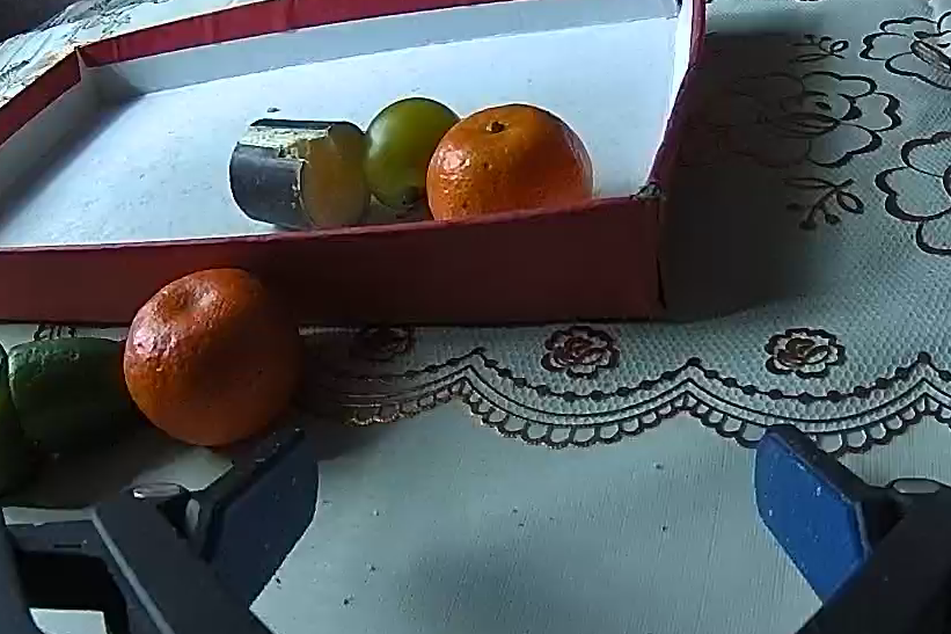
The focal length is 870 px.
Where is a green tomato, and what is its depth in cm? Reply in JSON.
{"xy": [401, 140], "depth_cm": 25.1}
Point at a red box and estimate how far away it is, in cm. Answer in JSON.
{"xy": [85, 161], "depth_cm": 35.8}
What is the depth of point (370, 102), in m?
0.340
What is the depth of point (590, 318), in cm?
21.0
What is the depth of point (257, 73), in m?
0.393
